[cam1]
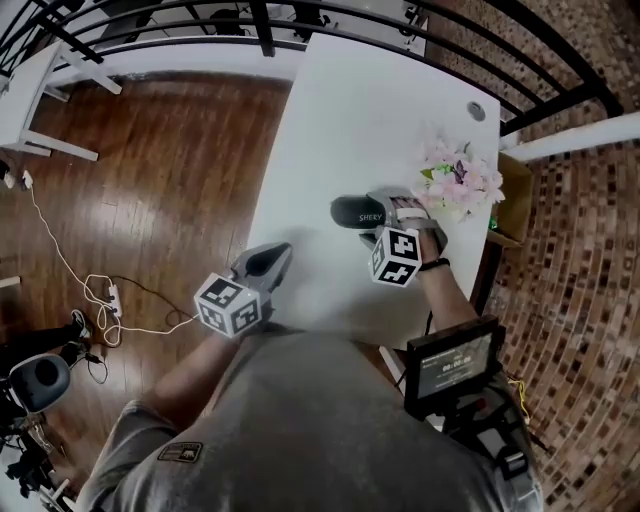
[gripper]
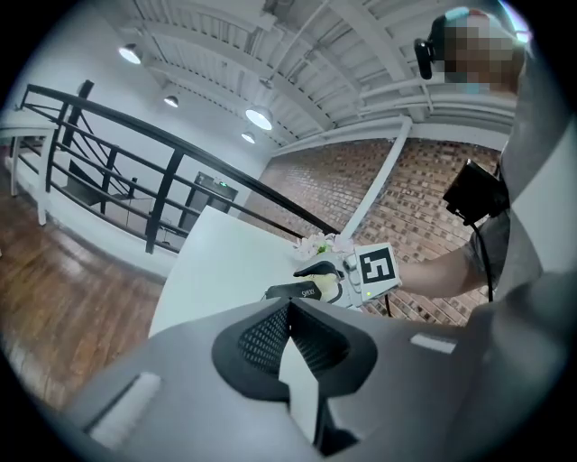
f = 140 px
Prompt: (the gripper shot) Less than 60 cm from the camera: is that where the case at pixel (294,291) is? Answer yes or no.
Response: Yes

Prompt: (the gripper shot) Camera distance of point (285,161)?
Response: 389 cm

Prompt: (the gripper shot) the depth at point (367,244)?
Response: 115 cm

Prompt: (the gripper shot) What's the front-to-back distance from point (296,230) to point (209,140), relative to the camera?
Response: 201 cm

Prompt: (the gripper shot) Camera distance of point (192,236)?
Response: 31 cm

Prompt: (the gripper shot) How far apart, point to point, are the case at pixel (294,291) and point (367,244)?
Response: 114 cm

